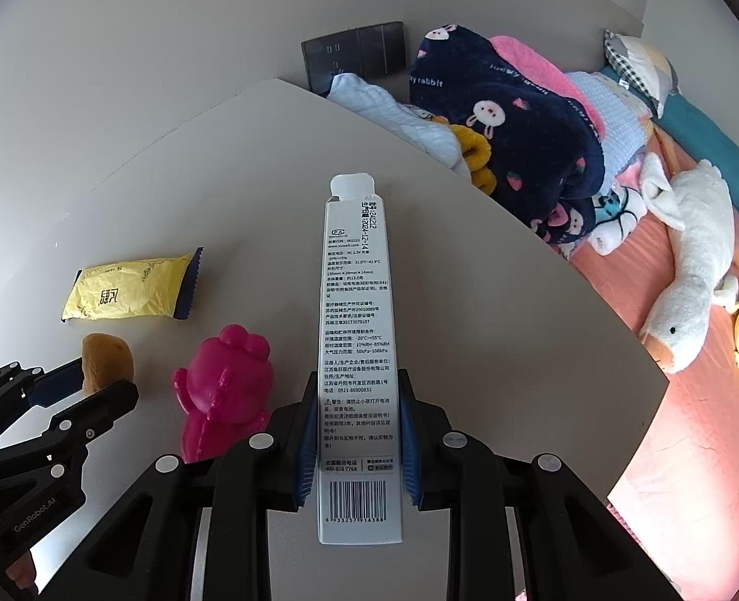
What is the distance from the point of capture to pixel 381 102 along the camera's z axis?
1.171ft

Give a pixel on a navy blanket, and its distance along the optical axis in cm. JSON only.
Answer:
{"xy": [513, 127], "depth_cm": 29.0}

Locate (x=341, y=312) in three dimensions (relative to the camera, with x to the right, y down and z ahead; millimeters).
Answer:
(-10, 4, 113)

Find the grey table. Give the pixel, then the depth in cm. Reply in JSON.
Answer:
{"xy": [488, 327], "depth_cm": 15.2}

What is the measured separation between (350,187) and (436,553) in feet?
0.603

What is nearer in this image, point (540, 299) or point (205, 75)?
point (540, 299)

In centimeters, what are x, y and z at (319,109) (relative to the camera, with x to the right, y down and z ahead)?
(-4.6, -18.1, 25.7)

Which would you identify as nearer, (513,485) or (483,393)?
(513,485)

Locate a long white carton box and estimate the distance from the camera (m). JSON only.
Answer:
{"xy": [356, 347], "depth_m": 0.107}

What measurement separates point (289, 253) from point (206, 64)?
281mm

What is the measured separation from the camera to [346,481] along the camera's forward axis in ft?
0.294

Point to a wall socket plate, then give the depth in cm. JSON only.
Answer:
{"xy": [353, 52], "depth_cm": 33.8}

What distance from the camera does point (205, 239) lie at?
18.9cm

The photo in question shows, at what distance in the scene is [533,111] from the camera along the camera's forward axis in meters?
0.278

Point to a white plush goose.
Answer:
(688, 276)

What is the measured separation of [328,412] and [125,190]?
30.5 centimetres

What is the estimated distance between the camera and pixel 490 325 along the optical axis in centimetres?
15.2

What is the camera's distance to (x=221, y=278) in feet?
0.570

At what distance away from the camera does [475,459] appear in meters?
0.068

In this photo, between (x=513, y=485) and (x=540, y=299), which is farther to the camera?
(x=540, y=299)

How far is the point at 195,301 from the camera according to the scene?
0.168 meters

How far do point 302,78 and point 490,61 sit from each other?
0.822 ft
